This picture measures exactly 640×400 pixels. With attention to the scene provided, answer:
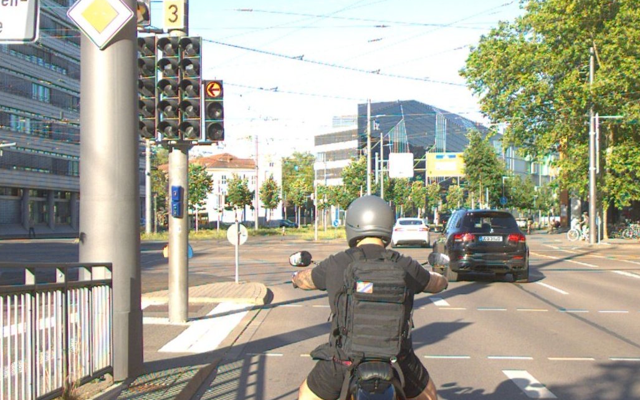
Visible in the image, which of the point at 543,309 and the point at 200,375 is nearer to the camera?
the point at 200,375

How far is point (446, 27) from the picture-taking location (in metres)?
23.5

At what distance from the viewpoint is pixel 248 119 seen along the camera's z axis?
44.3 meters

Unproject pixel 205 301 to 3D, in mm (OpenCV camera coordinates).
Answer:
(-1926, 1643, 17130)

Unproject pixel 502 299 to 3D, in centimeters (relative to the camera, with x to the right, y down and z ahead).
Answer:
(343, 177, 1873)

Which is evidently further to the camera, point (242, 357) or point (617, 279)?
point (617, 279)

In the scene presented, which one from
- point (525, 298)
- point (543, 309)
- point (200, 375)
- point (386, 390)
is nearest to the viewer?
point (386, 390)

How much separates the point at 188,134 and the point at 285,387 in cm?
571

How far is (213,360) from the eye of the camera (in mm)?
10355

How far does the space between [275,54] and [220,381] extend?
17848 mm

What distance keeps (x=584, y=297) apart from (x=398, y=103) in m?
18.0

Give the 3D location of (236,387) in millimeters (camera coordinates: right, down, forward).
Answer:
(-738, 1587, 8927)

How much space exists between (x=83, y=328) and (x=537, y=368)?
16.3 ft

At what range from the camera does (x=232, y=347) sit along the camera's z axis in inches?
452

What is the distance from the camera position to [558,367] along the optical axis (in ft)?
33.6

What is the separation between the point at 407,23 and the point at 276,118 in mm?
19671

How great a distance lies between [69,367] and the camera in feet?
22.8

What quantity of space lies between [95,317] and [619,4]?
67875mm

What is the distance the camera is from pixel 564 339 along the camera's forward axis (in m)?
12.6

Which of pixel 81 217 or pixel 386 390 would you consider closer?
pixel 386 390

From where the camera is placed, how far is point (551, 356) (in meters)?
11.1

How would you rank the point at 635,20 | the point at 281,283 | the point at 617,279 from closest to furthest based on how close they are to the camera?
the point at 281,283
the point at 617,279
the point at 635,20

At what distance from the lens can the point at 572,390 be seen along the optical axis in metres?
8.93
